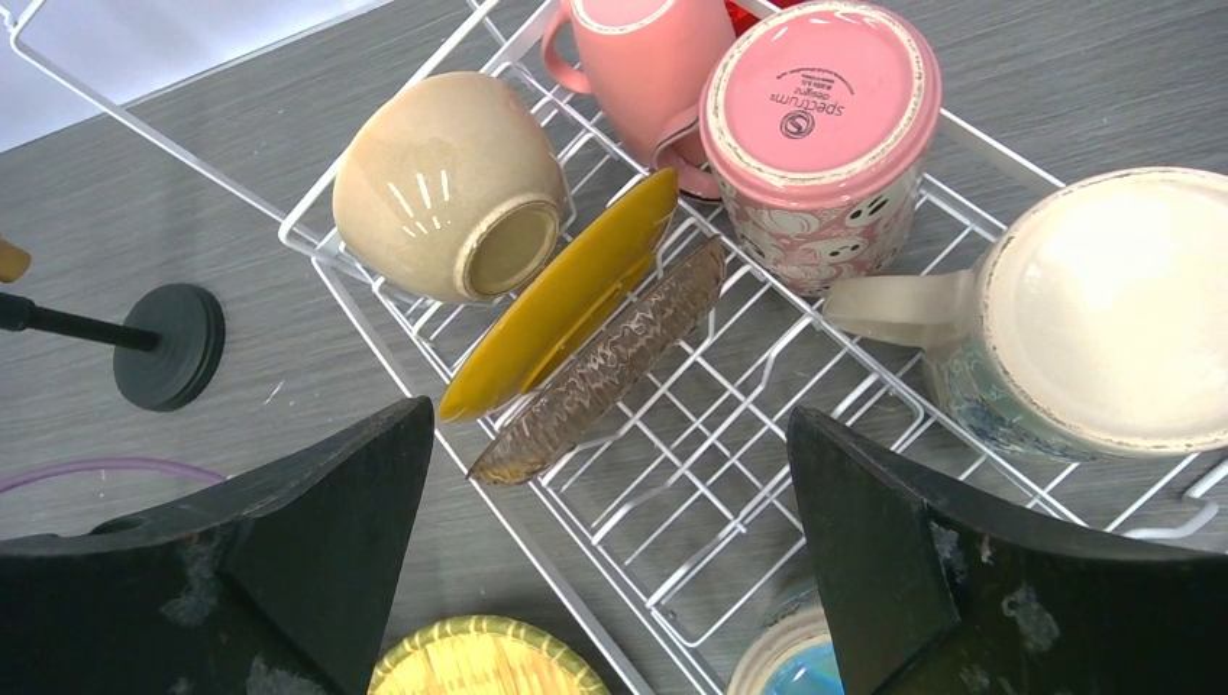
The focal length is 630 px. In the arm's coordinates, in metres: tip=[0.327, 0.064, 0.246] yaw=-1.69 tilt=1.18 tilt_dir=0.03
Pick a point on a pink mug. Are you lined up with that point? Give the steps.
Pink mug: pixel (820, 100)
Spot straight below the gripper: (741, 480)
Gap right in the image ≈ 0.057 m
Gap up in the image ≈ 0.126 m
Image right, in the arm's axes = (cos(yaw), sin(yaw)) = (cos(-1.69), sin(-1.69)) = (-0.119, -0.993)
Image up, in the arm's axes = (-sin(yaw), cos(yaw)) = (0.993, -0.119)
Move = gap right · image right + gap up · image up = 0.057 · (-0.119, -0.993) + 0.126 · (0.993, -0.119) = (0.118, -0.072) m
Goal = tip + move = (0.327, 0.064) + (0.118, -0.072) = (0.445, -0.008) m
Distance to move = √(0.118² + (-0.072)²) = 0.138 m
Lined up (within 0.02 m)? 0.138 ≥ 0.02, so no
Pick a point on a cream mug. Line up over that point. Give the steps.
Cream mug: pixel (449, 188)
Spot straight below the gripper: (741, 480)
Gap right in the image ≈ -0.097 m
Gap up in the image ≈ 0.115 m
Image right, in the arm's axes = (cos(yaw), sin(yaw)) = (cos(-1.69), sin(-1.69)) = (-0.119, -0.993)
Image up, in the arm's axes = (-sin(yaw), cos(yaw)) = (0.993, -0.119)
Move = gap right · image right + gap up · image up = -0.097 · (-0.119, -0.993) + 0.115 · (0.993, -0.119) = (0.126, 0.083) m
Goal = tip + move = (0.327, 0.064) + (0.126, 0.083) = (0.453, 0.147) m
Distance to move = √(0.126² + 0.083²) = 0.151 m
Lined up before moving (within 0.02 m)? 0.151 ≥ 0.02, so no
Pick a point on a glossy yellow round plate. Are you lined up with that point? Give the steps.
Glossy yellow round plate: pixel (480, 655)
Spot straight below the gripper: (741, 480)
Gap right in the image ≈ -0.144 m
Gap up in the image ≈ -0.094 m
Image right, in the arm's axes = (cos(yaw), sin(yaw)) = (cos(-1.69), sin(-1.69)) = (-0.119, -0.993)
Image up, in the arm's axes = (-sin(yaw), cos(yaw)) = (0.993, -0.119)
Move = gap right · image right + gap up · image up = -0.144 · (-0.119, -0.993) + (-0.094) · (0.993, -0.119) = (-0.076, 0.154) m
Goal = tip + move = (0.327, 0.064) + (-0.076, 0.154) = (0.251, 0.218) m
Distance to move = √((-0.076)² + 0.154²) = 0.172 m
Lined up (within 0.02 m)? 0.172 ≥ 0.02, so no
